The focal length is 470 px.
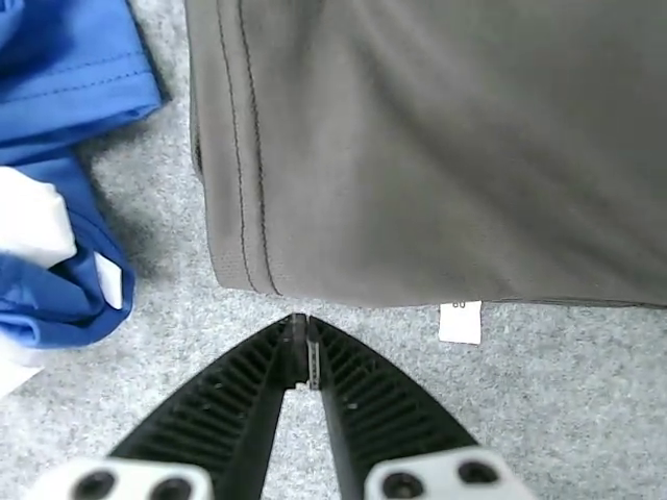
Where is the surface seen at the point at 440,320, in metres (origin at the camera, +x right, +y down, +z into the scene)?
(0.045, 0.029, 0.182)

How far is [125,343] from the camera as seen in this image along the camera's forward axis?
18.7cm

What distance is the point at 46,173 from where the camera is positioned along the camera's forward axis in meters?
0.150

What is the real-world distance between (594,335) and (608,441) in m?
0.052

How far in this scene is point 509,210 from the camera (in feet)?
0.547

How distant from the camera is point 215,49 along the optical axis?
0.152 meters

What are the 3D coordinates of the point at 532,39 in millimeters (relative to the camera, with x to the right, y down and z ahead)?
(66, -65, 150)

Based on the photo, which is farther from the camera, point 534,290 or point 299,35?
point 534,290

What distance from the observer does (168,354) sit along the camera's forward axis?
0.188 m

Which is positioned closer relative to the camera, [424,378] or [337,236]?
[337,236]

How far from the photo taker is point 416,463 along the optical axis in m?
0.076

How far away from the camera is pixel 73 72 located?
145mm

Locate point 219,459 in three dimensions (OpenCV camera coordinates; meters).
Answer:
(-0.018, 0.037, 0.081)

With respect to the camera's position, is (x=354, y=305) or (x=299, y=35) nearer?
(x=299, y=35)

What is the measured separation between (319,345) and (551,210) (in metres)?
0.102

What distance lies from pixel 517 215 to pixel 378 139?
5.6cm

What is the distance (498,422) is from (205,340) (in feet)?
0.407

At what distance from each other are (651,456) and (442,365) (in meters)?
0.102

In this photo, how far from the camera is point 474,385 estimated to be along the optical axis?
0.626 feet

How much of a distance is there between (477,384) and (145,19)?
0.586 feet

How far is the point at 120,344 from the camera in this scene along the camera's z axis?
7.38 inches
